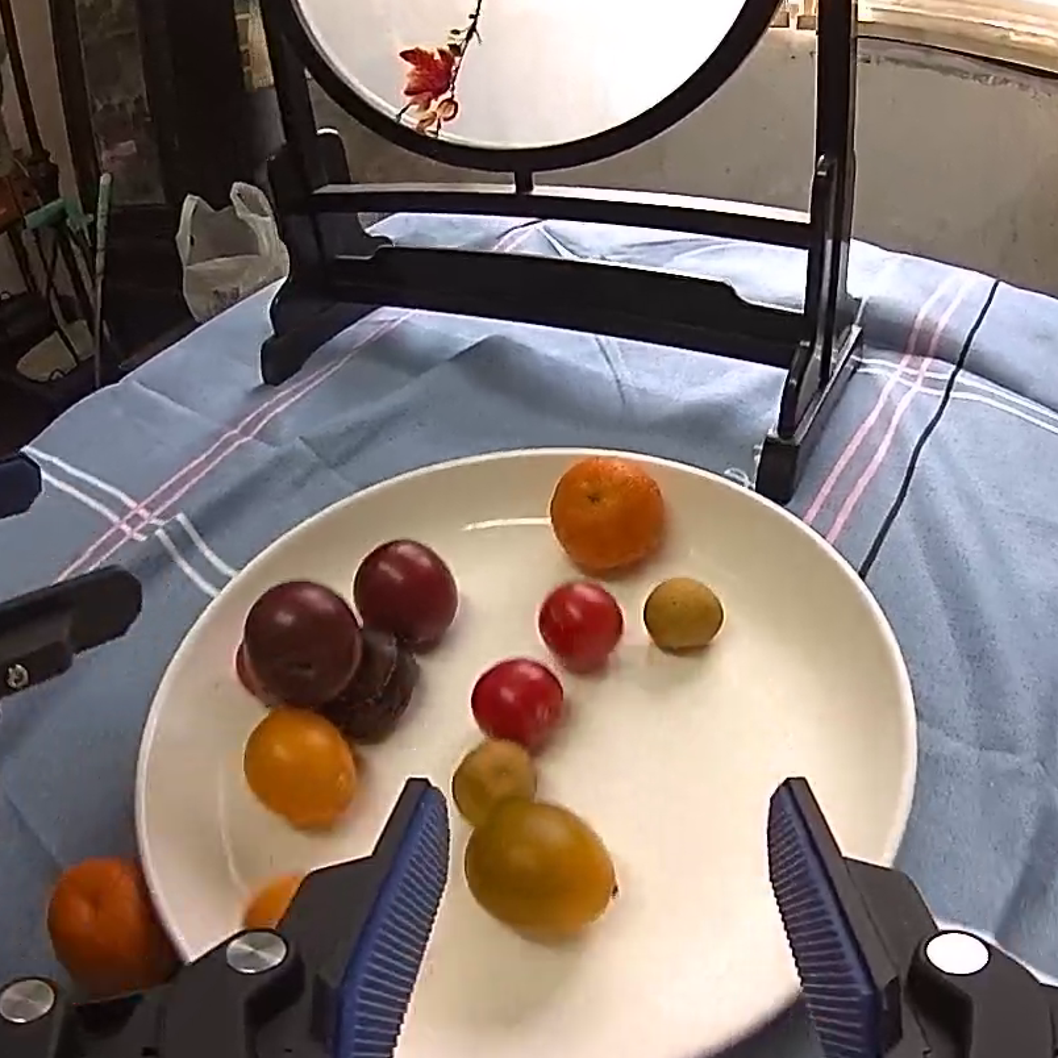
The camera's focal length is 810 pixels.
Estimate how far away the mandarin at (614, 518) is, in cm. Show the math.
Actual span ≈ 4.5 cm
Endpoints: (550, 518), (667, 518)
Span in pixels = 667 - 550 = 117 px
Depth = focal length * actual span / span in pixels = 810 * 4.5 / 117 = 31.2 cm
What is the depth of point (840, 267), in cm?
35.4
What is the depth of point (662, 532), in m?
0.324
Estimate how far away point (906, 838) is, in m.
0.240
